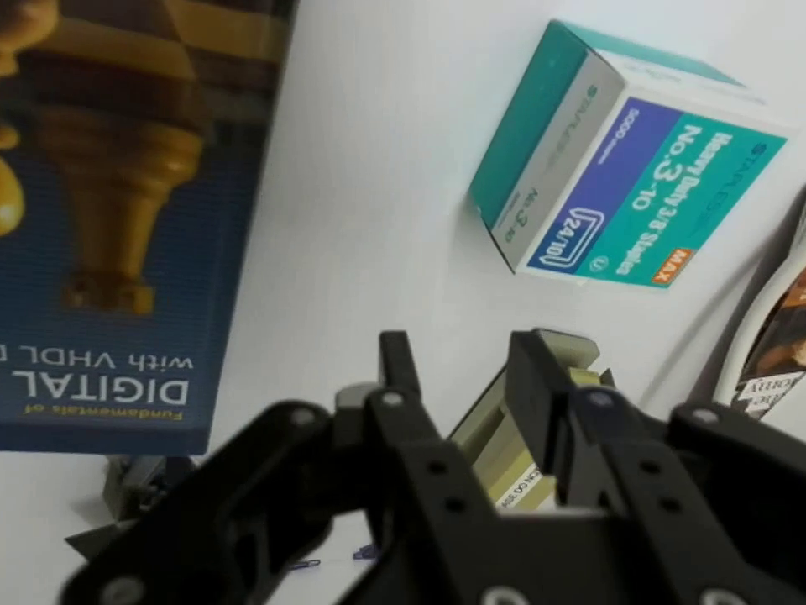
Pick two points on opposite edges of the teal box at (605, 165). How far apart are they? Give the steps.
Actual size ≈ 8.5 cm
Endpoints: (504, 115), (721, 222)
Apparent size = sqrt((721 - 504)^2 + (222 - 115)^2) = 242 px
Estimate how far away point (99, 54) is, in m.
0.163
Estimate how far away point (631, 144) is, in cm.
18.8
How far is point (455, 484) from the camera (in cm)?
9.3
